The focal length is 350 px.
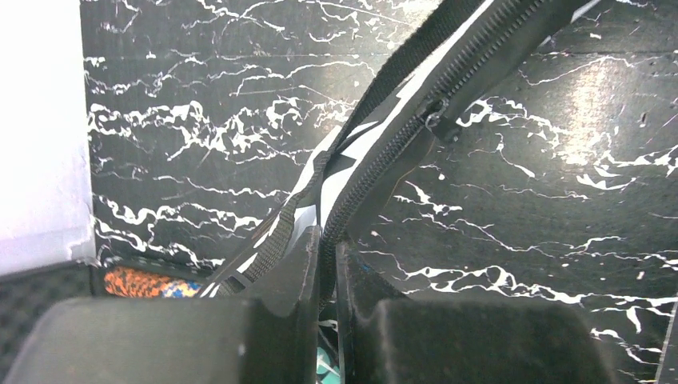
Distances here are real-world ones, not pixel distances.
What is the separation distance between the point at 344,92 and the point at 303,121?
0.183 ft

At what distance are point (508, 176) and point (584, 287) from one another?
0.389ft

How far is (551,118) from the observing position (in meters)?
0.295

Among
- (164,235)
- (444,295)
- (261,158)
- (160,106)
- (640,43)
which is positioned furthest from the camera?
(164,235)

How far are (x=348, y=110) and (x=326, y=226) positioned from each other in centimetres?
24.2

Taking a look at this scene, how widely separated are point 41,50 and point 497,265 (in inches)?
23.92

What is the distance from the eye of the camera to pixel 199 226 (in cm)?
45.6

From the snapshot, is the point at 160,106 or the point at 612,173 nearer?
the point at 612,173

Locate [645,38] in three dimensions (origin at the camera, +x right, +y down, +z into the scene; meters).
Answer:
(0.242, -0.121, 0.265)

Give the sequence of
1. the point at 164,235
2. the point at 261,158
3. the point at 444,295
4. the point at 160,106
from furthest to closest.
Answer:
the point at 164,235, the point at 160,106, the point at 261,158, the point at 444,295

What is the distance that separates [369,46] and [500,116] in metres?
0.140

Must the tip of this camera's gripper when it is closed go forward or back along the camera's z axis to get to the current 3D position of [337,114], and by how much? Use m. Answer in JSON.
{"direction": "forward", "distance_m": 0.215}

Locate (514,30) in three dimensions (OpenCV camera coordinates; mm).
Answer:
(61, -55, 115)

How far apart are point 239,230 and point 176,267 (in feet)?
0.391

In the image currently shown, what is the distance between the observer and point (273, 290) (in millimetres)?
83

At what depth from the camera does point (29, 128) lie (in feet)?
1.468

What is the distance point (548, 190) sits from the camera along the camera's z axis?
0.304 metres

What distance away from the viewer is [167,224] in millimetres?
477

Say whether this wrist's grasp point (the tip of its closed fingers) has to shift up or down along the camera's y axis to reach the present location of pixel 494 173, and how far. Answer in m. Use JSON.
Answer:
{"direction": "up", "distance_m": 0.038}

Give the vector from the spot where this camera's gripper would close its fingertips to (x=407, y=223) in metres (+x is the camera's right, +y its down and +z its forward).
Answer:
(0.079, 0.011, 0.205)

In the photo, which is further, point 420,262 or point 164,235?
point 164,235

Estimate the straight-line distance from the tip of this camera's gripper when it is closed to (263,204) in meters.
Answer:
0.277

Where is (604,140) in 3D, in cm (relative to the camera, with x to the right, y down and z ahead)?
(22.5, -4.6, 28.4)

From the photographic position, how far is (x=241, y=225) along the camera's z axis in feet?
1.415

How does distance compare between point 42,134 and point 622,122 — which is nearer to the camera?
point 622,122

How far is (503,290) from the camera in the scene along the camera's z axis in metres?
0.330

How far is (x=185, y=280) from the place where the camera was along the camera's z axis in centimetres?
43.8
